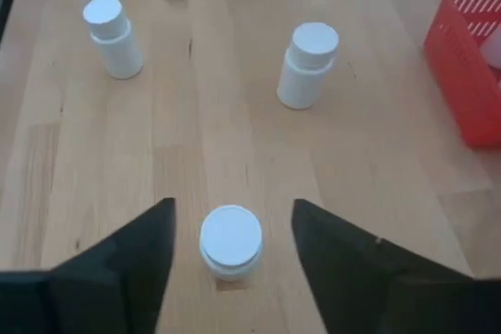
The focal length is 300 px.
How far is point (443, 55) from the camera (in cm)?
28.8
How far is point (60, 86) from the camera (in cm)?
32.9
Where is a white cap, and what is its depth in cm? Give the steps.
Pixel: (105, 15)
Edges: (85, 19), (127, 19)
Apparent size = 127 - 85 = 42 px
Real size: about 3.7 cm
Depth = focal length * real size / apparent size = 300 * 3.7 / 42 = 26.4 cm
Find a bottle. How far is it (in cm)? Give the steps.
Pixel: (309, 59)
Edges: (296, 109), (318, 22)
Apparent size = sqrt((318 - 296)^2 + (109 - 22)^2) = 90 px
Real size: about 7.4 cm
Depth = focal length * real size / apparent size = 300 * 7.4 / 90 = 24.7 cm
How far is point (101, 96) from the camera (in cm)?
31.8
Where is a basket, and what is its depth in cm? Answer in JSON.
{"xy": [457, 22], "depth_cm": 26.5}
